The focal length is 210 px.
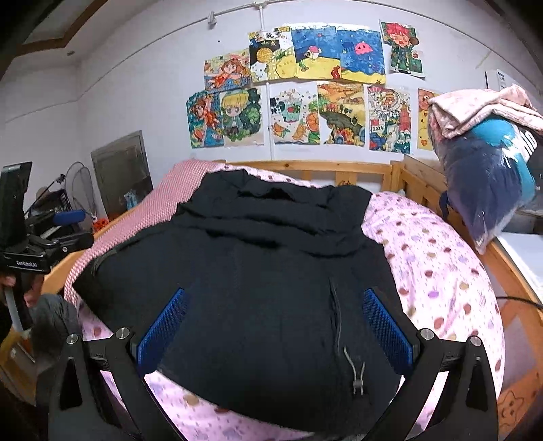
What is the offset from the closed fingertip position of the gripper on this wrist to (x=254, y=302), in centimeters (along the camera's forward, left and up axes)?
(11.9, 2.3, -5.5)

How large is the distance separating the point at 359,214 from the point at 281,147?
814mm

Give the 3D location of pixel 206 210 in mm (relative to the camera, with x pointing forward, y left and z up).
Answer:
(493, 160, 44)

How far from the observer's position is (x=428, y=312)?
0.216 meters

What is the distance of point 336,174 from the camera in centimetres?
108.8

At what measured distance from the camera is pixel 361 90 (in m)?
0.876

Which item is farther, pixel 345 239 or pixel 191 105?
pixel 191 105

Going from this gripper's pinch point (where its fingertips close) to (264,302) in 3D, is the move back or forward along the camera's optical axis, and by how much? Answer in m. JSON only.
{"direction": "forward", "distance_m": 0.120}

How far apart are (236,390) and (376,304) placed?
165 mm

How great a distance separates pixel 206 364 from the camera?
181 millimetres

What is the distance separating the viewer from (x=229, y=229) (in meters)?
0.418

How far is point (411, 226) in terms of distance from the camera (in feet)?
1.405

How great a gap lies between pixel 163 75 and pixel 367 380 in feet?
5.731

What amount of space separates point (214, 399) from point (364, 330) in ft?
0.616

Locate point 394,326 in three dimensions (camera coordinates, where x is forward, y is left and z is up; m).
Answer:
(0.073, -0.053, -0.042)

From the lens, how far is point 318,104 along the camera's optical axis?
0.978 meters

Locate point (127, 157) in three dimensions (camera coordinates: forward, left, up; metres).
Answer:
(1.422, 1.261, 0.618)

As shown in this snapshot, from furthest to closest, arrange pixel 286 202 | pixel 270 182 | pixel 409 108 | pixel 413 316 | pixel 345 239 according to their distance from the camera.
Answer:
pixel 409 108 > pixel 270 182 > pixel 286 202 > pixel 345 239 > pixel 413 316

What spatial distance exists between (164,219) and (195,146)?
935mm

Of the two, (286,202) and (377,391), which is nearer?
(377,391)

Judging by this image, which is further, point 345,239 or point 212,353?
point 345,239

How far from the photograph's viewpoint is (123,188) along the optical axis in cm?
160.6

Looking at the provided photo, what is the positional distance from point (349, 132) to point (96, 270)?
3.944ft

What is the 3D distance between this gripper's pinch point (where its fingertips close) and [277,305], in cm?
12.9

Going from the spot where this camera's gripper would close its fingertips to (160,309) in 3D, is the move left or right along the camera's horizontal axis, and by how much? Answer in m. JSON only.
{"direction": "left", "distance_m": 0.054}

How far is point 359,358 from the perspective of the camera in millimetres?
185

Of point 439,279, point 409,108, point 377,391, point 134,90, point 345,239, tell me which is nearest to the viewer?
point 377,391
